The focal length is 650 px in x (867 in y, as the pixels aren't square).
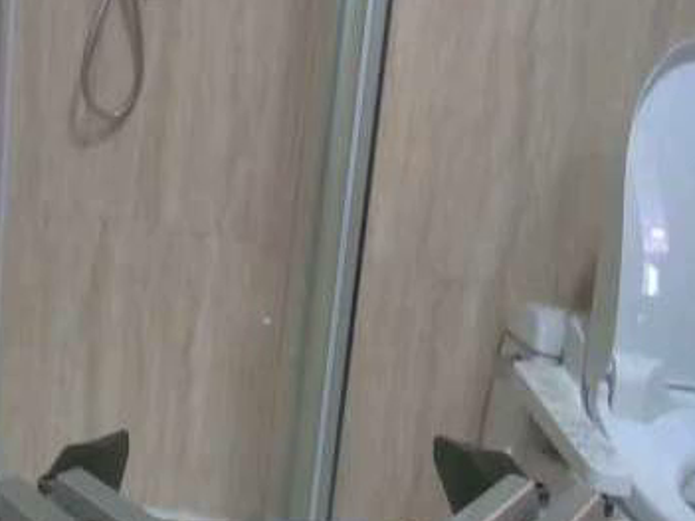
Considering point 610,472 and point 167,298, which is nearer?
point 610,472

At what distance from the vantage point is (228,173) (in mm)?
1278

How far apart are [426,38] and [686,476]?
2.407ft

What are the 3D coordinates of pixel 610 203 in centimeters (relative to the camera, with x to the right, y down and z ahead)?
(42.1, -7.2, 112.1)

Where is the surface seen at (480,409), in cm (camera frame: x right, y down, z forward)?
(27.3, 23.2, 142.4)

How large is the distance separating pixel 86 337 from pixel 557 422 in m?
0.865

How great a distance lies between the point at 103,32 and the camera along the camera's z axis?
1201 millimetres

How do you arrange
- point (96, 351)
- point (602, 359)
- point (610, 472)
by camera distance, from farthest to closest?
point (96, 351)
point (602, 359)
point (610, 472)

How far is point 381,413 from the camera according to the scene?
1386mm

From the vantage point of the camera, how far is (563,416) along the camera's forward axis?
1067 mm

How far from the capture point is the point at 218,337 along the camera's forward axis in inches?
51.21

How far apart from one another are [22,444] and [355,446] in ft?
2.239

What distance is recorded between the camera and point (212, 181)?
1273 millimetres

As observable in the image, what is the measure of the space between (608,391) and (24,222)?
1071 mm

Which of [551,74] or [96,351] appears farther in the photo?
[551,74]

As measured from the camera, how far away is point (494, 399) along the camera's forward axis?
4.458ft

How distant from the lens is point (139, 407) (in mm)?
1279

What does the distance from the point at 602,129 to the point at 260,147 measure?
28.17 inches

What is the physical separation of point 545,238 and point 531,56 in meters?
0.285

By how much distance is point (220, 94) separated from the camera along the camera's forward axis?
1.262m

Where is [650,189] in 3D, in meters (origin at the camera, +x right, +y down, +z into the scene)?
(0.498, -0.091, 1.158)

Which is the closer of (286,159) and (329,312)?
(329,312)

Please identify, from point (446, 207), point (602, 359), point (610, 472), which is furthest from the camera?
point (446, 207)
